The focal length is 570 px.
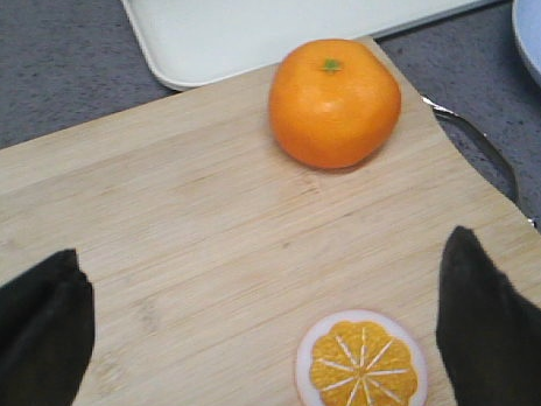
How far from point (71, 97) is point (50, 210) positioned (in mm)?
106

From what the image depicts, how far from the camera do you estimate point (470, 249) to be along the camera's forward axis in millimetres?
105

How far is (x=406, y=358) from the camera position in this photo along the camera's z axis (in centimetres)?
26.3

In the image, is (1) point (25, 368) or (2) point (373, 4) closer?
(1) point (25, 368)

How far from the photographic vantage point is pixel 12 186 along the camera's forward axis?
0.33 metres

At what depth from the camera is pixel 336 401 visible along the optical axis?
25.3 cm

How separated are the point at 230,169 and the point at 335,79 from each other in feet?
0.27

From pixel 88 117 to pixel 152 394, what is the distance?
197 mm

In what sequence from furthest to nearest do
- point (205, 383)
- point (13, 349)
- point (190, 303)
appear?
point (190, 303) > point (205, 383) > point (13, 349)

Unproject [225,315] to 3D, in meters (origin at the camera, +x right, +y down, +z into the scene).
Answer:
(-0.022, 0.054, 0.281)

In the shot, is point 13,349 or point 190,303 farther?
point 190,303

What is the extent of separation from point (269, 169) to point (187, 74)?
11.3cm

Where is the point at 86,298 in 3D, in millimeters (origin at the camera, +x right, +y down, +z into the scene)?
(-33, 17, 105)

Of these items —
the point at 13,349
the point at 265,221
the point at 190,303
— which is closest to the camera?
the point at 13,349

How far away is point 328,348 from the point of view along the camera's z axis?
267mm

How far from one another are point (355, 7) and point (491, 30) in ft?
0.34

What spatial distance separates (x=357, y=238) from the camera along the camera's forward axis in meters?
0.30

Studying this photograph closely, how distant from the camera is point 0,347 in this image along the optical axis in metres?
0.08

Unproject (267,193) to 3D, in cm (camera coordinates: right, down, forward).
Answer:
(-0.2, -0.6, 32.2)

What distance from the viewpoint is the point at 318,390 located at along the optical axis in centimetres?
25.7

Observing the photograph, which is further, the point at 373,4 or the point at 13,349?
the point at 373,4

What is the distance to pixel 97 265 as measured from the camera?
299 millimetres

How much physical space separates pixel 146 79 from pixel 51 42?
0.284 feet
